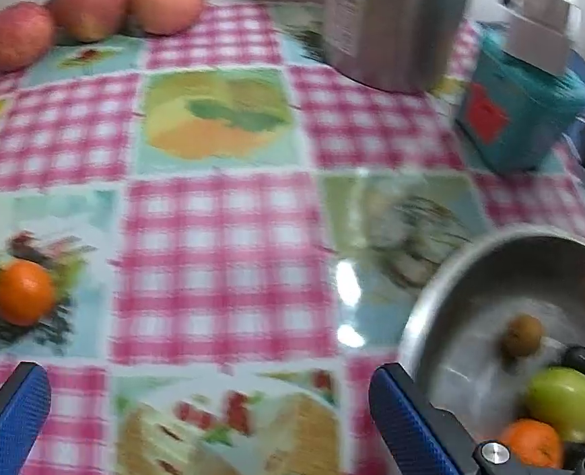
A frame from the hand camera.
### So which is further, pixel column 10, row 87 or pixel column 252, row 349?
Pixel column 10, row 87 is farther.

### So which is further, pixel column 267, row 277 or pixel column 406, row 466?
Pixel column 267, row 277 is farther.

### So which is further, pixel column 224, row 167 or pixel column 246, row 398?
Pixel column 224, row 167 is farther.

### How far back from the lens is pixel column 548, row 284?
Its depth is about 0.237 m.

